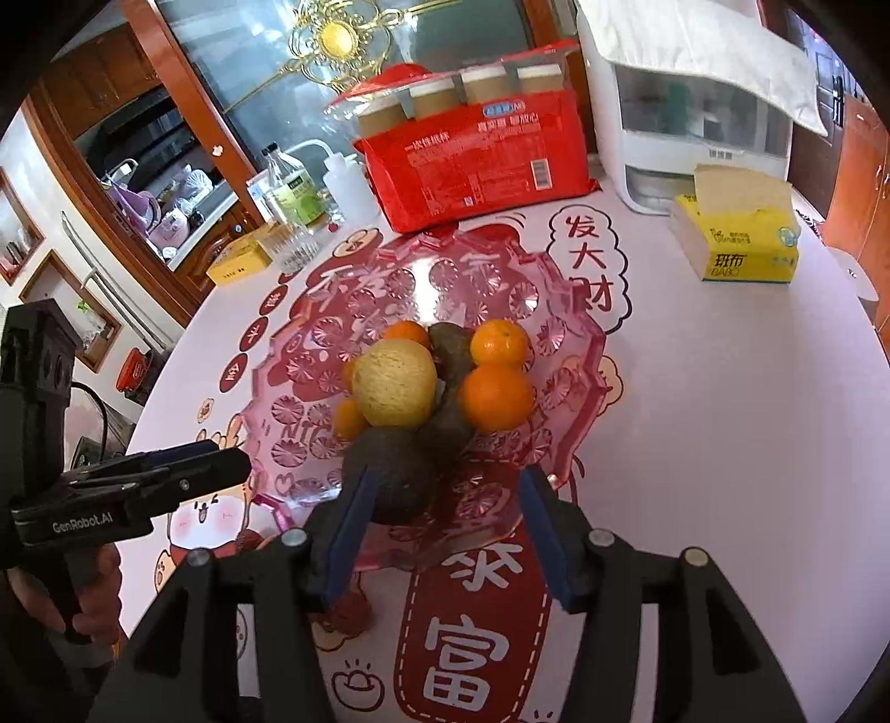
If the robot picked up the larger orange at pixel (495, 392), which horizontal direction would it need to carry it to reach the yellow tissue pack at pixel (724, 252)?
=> Right.
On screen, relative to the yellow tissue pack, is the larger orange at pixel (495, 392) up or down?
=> Down.
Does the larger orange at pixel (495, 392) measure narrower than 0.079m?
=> Yep.
